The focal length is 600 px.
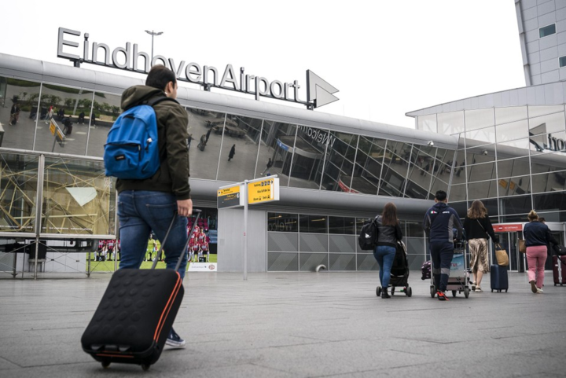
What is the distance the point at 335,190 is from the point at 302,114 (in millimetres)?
5078

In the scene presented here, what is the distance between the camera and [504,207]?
34.4 meters

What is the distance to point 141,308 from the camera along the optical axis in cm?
336

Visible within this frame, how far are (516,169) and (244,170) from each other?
15715mm

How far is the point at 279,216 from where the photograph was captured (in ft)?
109

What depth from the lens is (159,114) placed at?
4.03 m

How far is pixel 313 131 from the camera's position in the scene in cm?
3141

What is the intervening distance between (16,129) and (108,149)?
22423 millimetres

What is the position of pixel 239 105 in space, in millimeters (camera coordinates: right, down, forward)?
(-2093, -3997, 28828)

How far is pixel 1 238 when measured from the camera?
58.9ft

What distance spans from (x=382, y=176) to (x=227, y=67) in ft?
35.8

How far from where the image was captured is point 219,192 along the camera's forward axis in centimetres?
2238

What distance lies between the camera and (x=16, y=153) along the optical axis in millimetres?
17719

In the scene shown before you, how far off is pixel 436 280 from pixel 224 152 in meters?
20.0

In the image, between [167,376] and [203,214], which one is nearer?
[167,376]

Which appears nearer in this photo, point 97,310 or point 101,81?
point 97,310

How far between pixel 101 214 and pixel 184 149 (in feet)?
53.0

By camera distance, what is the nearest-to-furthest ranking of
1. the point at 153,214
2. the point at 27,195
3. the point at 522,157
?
the point at 153,214 < the point at 27,195 < the point at 522,157

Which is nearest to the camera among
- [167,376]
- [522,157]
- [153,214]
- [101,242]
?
[167,376]

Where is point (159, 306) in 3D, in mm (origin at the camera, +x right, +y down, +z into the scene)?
(-704, 671, 3420)

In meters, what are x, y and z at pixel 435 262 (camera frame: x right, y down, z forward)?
(2.60, 1.24, 10.20)

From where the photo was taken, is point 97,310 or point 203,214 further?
point 203,214

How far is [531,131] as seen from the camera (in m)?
34.1
